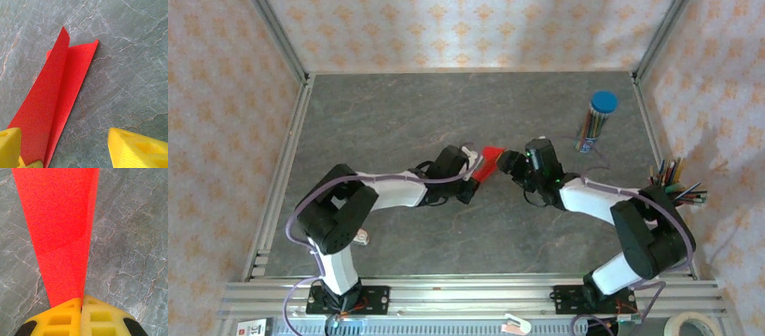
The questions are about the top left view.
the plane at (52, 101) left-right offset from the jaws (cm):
left 1.4
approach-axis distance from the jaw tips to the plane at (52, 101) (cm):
6.3
